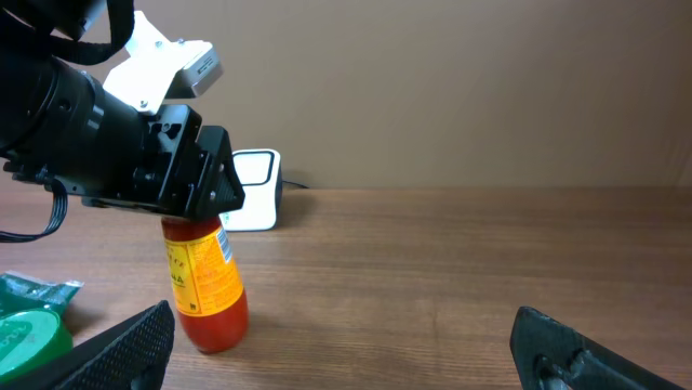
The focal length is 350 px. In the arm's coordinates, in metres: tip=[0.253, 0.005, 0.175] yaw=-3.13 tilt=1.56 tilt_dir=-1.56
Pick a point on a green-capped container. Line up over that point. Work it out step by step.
Green-capped container: at (35, 335)
Where the gripper would land: below the picture
Gap right in the picture ≈ -0.215 m
Gap up in the picture ≈ 0.103 m
Picture right, in the arm's axes = (cos(yaw), sin(yaw)) = (cos(-3.13), sin(-3.13)) = (-1.000, -0.012)
Picture up, in the arm's axes = (-sin(yaw), cos(yaw)) = (0.012, -1.000)
Move = gap right × picture right + gap up × picture up = -0.215 × (-1.000, -0.012) + 0.103 × (0.012, -1.000) = (0.216, -0.100) m
New position = tip + move = (0.253, 0.005) + (0.216, -0.100) = (0.469, -0.095) m
Distance to move = √(0.216² + (-0.100)²) = 0.238 m
Already lined up (within 0.02 m)? 0.238 ≥ 0.02, so no
